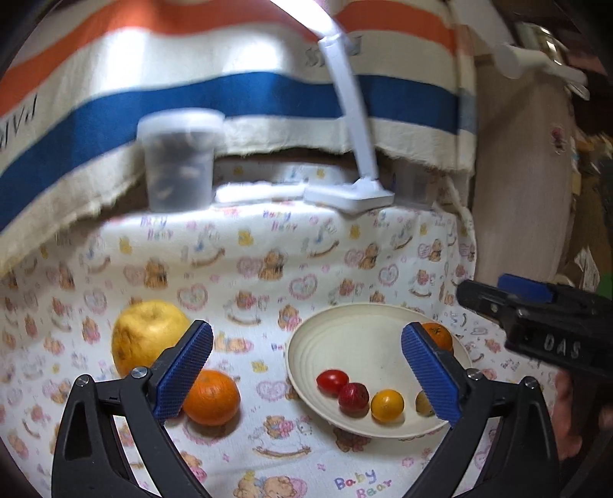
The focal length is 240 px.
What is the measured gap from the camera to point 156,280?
0.22 meters

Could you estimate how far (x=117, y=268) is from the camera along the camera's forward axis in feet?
0.64

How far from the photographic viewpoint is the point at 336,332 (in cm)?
26.8

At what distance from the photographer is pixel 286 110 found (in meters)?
0.28

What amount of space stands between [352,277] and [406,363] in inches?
5.26

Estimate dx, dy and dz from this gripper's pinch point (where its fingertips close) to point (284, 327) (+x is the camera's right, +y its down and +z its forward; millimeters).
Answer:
(-25, 53, 149)

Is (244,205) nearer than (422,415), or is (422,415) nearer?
(422,415)

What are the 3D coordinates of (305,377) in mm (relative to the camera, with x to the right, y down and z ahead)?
(0, 115, 201)

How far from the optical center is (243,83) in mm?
225

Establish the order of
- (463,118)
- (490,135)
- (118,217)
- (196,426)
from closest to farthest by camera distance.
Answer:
(196,426) < (118,217) < (463,118) < (490,135)

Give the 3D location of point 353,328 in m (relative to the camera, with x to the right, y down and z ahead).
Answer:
(0.059, 0.090, 0.277)

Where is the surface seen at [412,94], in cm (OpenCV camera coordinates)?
(14.0, -21.1, 22.9)

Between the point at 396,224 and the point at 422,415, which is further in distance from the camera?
the point at 396,224

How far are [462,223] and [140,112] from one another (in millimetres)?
525

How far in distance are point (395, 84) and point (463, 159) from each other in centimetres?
13.5

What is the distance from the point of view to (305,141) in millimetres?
345

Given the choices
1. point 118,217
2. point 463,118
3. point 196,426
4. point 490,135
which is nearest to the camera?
point 196,426

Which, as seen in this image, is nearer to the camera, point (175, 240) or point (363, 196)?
point (175, 240)

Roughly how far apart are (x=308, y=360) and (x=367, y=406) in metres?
0.08

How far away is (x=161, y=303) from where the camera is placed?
0.19 meters

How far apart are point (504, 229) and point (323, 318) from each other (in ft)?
1.12

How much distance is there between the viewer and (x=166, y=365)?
0.07 m

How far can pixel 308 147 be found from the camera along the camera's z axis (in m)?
0.36

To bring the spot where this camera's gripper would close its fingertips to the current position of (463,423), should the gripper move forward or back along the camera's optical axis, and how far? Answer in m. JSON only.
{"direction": "back", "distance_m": 0.089}

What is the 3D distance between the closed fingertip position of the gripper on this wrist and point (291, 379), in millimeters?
82

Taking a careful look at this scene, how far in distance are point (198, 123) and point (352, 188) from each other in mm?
212

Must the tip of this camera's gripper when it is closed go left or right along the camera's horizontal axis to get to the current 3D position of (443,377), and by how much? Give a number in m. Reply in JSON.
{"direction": "right", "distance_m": 0.050}
